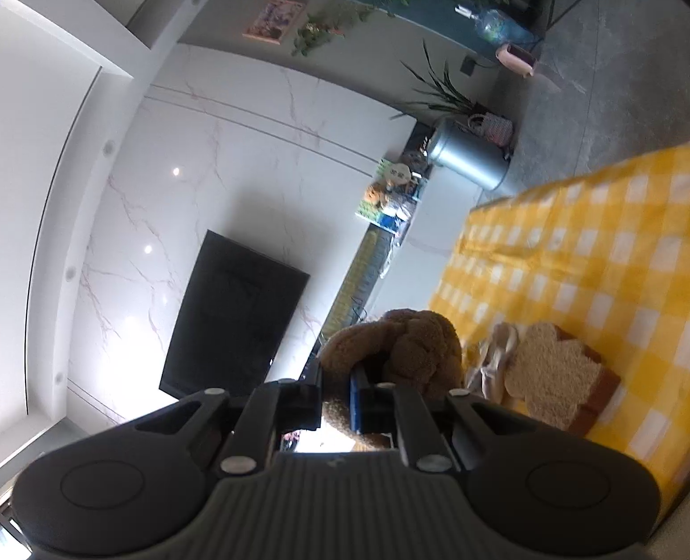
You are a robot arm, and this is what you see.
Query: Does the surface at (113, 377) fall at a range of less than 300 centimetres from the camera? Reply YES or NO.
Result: YES
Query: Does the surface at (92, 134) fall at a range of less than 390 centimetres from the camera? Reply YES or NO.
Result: YES
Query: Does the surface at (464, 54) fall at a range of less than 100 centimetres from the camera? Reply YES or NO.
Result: NO
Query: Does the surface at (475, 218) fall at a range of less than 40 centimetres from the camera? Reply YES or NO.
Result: NO
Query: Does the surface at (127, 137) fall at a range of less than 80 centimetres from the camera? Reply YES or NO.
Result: NO
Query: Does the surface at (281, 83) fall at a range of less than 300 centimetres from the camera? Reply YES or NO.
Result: YES
